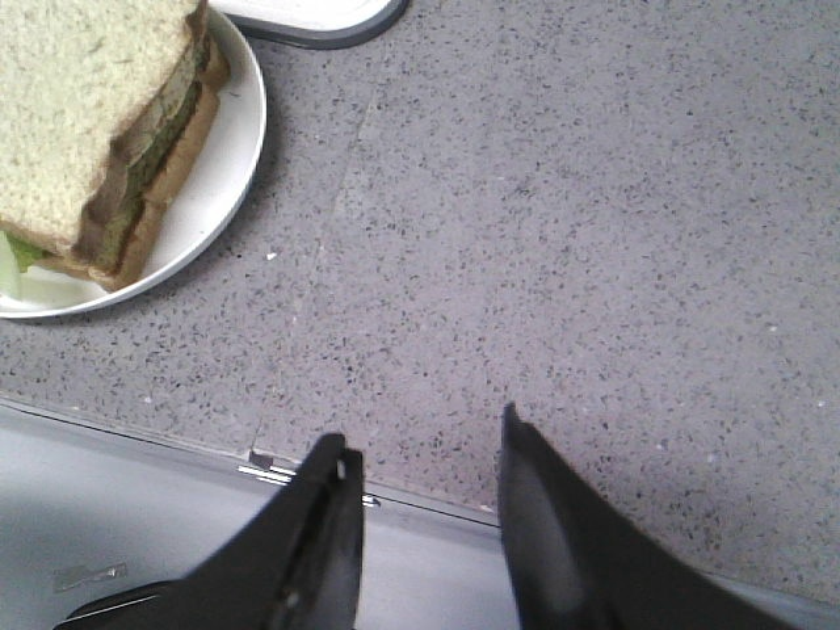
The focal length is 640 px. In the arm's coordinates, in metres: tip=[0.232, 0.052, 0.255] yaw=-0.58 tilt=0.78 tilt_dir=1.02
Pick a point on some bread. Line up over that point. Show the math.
Bread: pixel (78, 92)
Spot straight below the gripper: (444, 537)
Error right in the image ≈ -0.148 m
Error up in the image ≈ 0.175 m
Image right, in the arm's axes = (cos(yaw), sin(yaw)) = (cos(-0.58), sin(-0.58)) = (0.836, -0.548)
Image up, in the arm's axes = (-sin(yaw), cos(yaw)) = (0.548, 0.836)
Move = error right × image right + error up × image up = -0.148 × (0.836, -0.548) + 0.175 × (0.548, 0.836) = (-0.028, 0.227) m
Goal = tip + move = (0.232, 0.052) + (-0.028, 0.227) = (0.204, 0.279) m
Distance to move = √((-0.028)² + 0.227²) = 0.229 m
Lined up already (within 0.02 m)? 0.229 ≥ 0.02, so no
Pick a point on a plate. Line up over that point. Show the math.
Plate: pixel (225, 185)
Spot straight below the gripper: (444, 537)
Error right in the image ≈ -0.094 m
Error up in the image ≈ 0.149 m
Image right, in the arm's axes = (cos(yaw), sin(yaw)) = (cos(-0.58), sin(-0.58)) = (0.836, -0.548)
Image up, in the arm's axes = (-sin(yaw), cos(yaw)) = (0.548, 0.836)
Move = error right × image right + error up × image up = -0.094 × (0.836, -0.548) + 0.149 × (0.548, 0.836) = (0.003, 0.176) m
Goal = tip + move = (0.232, 0.052) + (0.003, 0.176) = (0.235, 0.228) m
Distance to move = √(0.003² + 0.176²) = 0.176 m
Lined up already (within 0.02 m)? 0.176 ≥ 0.02, so no
